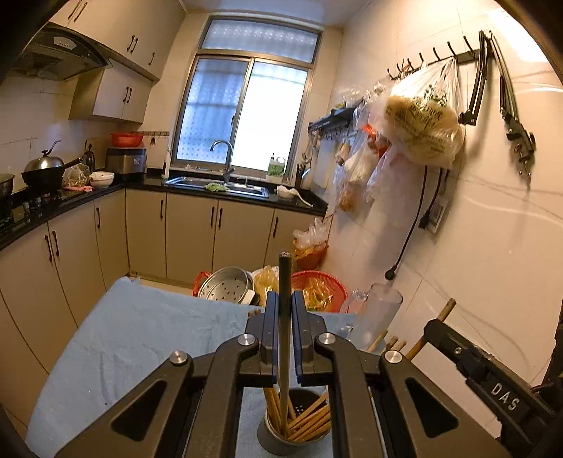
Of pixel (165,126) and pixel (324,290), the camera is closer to pixel (324,290).
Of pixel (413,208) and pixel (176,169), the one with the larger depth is pixel (176,169).
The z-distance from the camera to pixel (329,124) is 1263 millimetres.
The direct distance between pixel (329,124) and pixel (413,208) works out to 972 millimetres.
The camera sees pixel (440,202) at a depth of 471 millimetres.
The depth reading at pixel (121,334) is 309 millimetres.
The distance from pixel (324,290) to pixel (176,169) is 1620 millimetres.
